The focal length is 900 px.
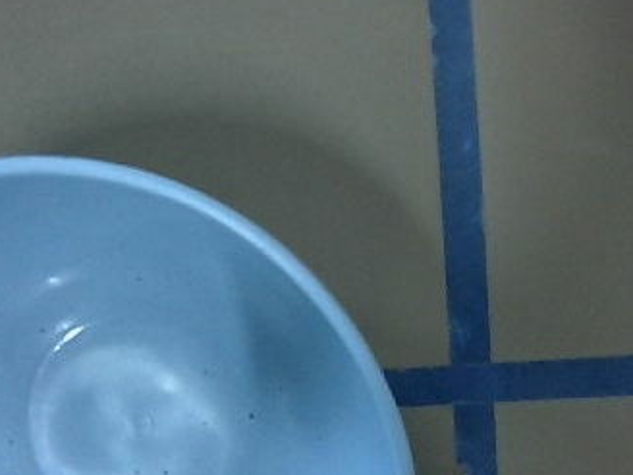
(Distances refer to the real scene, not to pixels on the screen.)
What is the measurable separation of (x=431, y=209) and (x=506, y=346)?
38 millimetres

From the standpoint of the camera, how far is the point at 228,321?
0.678 feet

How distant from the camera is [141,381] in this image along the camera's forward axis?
21.7cm

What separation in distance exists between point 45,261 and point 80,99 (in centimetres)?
4.2

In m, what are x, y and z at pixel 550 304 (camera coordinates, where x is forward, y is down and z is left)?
(0.215, 0.016, -0.056)

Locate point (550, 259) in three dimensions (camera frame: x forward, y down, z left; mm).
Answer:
(213, 5, -56)

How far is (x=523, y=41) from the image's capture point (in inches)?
8.15

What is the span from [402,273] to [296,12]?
66mm

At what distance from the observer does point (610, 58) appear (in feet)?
0.676

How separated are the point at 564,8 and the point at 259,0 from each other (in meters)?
0.070

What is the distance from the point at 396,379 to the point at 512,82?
76mm

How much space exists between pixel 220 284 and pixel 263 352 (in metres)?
0.018

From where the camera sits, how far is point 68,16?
0.705 ft

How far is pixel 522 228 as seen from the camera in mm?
213

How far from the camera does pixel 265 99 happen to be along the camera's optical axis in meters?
0.214

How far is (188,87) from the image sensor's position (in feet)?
0.706

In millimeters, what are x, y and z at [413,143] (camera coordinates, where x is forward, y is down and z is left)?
(212, -22, -23)

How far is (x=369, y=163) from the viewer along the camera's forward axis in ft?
0.701
